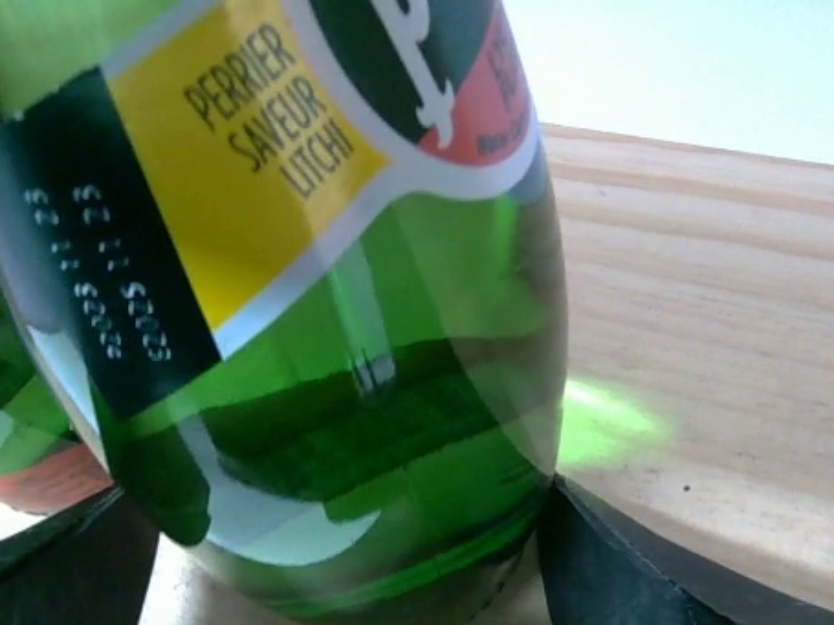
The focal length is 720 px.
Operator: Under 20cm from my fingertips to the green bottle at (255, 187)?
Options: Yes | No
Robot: Yes
